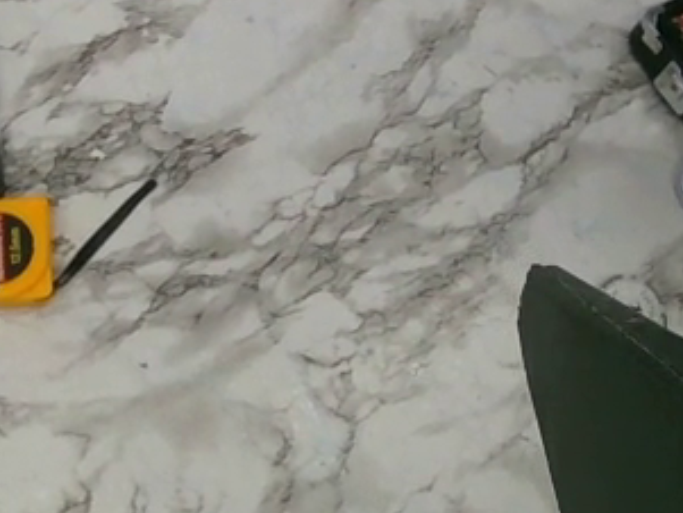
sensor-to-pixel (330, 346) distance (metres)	0.490
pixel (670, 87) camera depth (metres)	0.560
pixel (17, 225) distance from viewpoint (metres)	0.460
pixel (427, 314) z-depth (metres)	0.506
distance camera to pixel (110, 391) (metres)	0.463
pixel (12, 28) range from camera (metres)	0.519
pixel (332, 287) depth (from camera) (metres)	0.502
